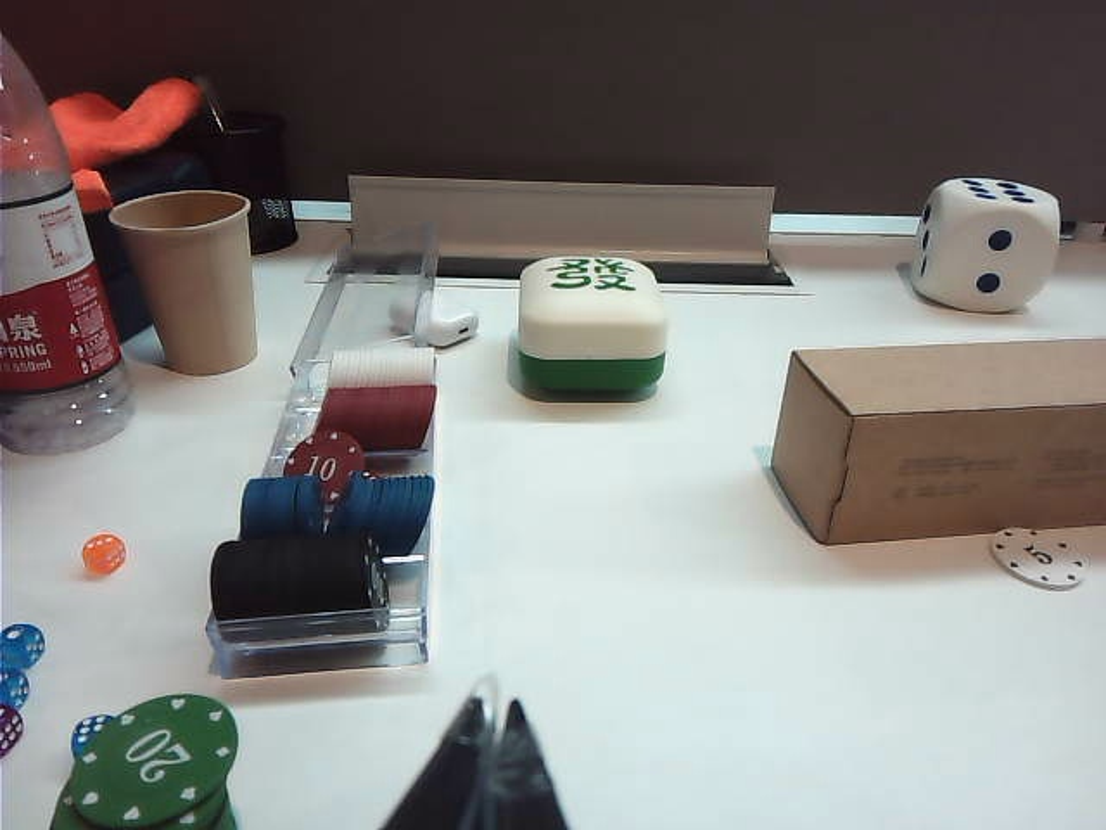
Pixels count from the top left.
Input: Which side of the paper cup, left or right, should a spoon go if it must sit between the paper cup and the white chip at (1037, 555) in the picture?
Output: Right.
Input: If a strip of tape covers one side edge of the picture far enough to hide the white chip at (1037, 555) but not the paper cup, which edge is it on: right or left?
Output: Right.
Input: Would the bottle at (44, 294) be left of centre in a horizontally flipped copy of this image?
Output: No.
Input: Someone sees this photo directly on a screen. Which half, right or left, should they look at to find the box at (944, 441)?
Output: Right.
